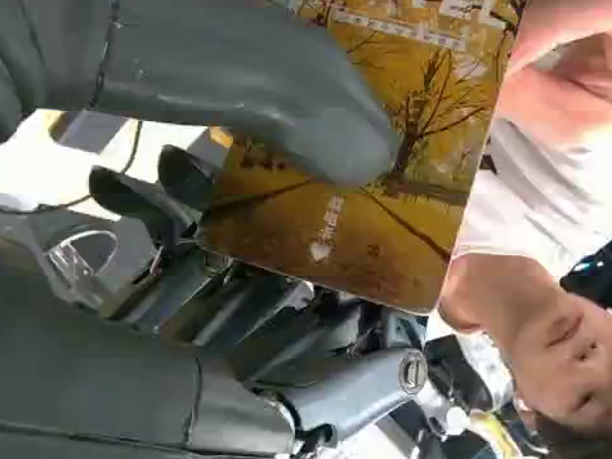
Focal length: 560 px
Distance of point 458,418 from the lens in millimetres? 1826
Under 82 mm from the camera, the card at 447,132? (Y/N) N.
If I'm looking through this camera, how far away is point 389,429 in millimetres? 5243
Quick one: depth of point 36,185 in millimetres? 567
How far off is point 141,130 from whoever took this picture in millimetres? 597
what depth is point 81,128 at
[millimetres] 530
